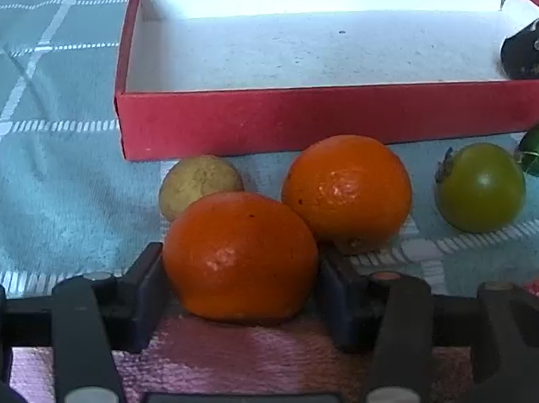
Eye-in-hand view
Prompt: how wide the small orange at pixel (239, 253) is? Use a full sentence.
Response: The real-world width of the small orange at pixel (239, 253) is close to 4.0 centimeters.

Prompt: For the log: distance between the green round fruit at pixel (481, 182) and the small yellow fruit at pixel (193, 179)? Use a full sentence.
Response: Measured in 3D, the distance from the green round fruit at pixel (481, 182) to the small yellow fruit at pixel (193, 179) is 10.4 centimeters.

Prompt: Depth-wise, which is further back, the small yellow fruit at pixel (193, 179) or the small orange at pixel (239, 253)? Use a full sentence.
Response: As for the small yellow fruit at pixel (193, 179) and the small orange at pixel (239, 253), the farther away is the small yellow fruit.

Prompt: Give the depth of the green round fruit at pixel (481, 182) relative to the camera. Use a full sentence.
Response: The z-distance from the camera to the green round fruit at pixel (481, 182) is 17.2 centimeters.

